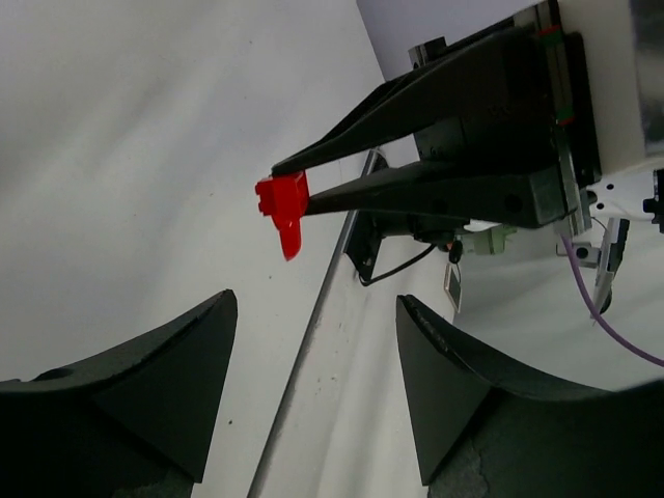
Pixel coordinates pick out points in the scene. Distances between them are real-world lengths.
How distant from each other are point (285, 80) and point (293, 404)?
34.8 centimetres

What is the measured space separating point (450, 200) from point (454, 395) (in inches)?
3.72

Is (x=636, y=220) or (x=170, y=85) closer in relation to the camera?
(x=170, y=85)

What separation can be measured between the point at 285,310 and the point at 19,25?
30.6cm

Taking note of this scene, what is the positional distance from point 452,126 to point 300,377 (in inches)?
13.51

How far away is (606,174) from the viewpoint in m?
0.134

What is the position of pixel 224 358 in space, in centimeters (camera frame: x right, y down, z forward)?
(-3.5, 3.6, 13.5)

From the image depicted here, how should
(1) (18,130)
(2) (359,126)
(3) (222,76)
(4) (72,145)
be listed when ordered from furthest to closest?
(3) (222,76) > (4) (72,145) > (1) (18,130) > (2) (359,126)

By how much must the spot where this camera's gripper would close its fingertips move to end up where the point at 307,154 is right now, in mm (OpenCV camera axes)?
(-4, -62, 34)

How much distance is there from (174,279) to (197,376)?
8.50 inches

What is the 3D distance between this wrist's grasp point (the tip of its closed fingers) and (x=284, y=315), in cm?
28.8

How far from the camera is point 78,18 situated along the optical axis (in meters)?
0.249

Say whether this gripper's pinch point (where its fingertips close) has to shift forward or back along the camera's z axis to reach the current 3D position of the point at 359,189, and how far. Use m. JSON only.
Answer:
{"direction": "forward", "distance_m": 0.036}

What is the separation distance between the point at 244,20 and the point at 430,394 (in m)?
0.396

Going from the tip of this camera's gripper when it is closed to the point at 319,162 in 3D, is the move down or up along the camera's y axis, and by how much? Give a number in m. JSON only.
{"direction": "up", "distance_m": 0.058}

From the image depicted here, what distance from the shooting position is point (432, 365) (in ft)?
0.325

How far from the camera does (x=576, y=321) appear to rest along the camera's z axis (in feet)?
4.064

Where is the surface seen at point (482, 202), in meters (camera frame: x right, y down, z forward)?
(0.056, -0.018, 0.149)

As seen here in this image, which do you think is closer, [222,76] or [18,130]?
[18,130]

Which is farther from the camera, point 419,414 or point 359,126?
point 359,126

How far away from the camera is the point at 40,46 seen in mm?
230

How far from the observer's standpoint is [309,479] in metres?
0.458

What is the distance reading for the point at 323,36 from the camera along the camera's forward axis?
0.513m

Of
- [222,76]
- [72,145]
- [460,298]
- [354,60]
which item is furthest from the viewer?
[460,298]

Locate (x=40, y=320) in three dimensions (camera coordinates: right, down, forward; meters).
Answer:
(-0.164, 0.039, 0.227)

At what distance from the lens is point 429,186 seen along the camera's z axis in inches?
6.37

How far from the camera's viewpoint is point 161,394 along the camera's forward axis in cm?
8.7
